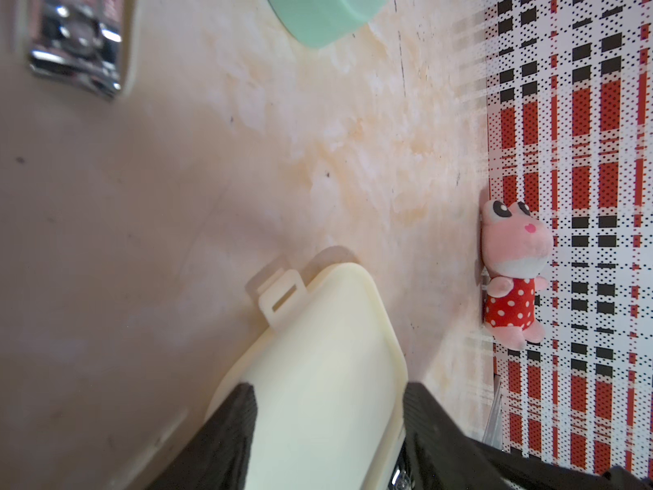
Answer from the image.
Q: What's the depth of pixel (x=31, y=315) in this frame? A rough figure will do. Reply in plain English.
A: It's roughly 6 cm from the lens.
Q: camera-to-pixel (x=556, y=185) minus camera-to-pixel (x=533, y=306)? A rough figure will do. Reply in plain English.
A: By about 7 cm.
Q: Is the camera more than 40 cm away from pixel (x=567, y=291)?
A: Yes.
Q: Checking: how far is pixel (x=451, y=442) from my camera right now? A rough figure will do. Reply in plain English.
A: Close to 7 cm.
Q: What's the as-the-crow-flies distance from pixel (x=553, y=96) to pixel (x=451, y=442)? A rough figure will do. Reply in plain English.
A: Estimated: 60 cm.
Q: checking depth order, pixel (x=553, y=96) or pixel (x=454, y=268) nearer the camera? Reply in plain English.
A: That's pixel (x=454, y=268).
